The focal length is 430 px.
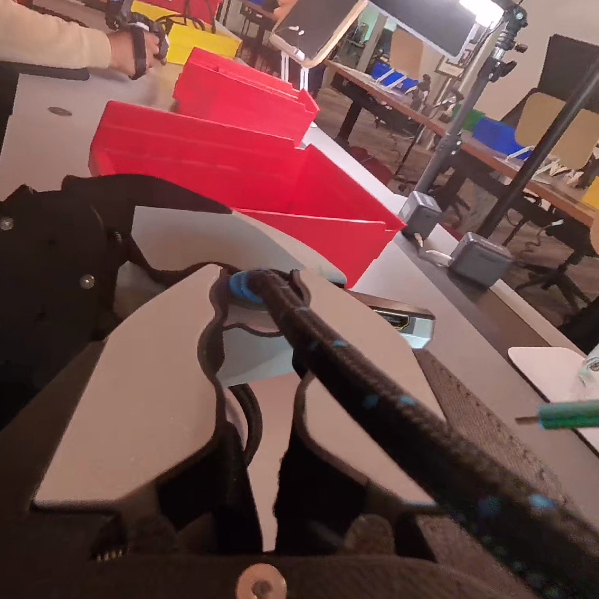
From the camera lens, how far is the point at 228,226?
17.2 cm

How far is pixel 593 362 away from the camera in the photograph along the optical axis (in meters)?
0.578

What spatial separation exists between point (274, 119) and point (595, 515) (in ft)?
2.599

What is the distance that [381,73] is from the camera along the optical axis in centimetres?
309.9

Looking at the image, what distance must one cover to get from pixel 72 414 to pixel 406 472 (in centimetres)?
5.8

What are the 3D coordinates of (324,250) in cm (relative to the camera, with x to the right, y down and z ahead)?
(2.3, -5.1, 44.9)

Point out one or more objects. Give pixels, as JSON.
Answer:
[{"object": "loose plug", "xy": [582, 416]}, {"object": "plugged cable", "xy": [368, 384]}]

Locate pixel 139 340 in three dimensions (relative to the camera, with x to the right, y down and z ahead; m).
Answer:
(-0.036, 0.009, 0.092)

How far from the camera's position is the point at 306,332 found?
0.288 ft

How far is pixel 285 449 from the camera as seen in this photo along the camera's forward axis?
313 mm

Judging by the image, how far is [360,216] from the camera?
52.7cm

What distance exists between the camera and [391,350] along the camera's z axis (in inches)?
3.76

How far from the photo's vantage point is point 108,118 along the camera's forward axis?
43.5 centimetres
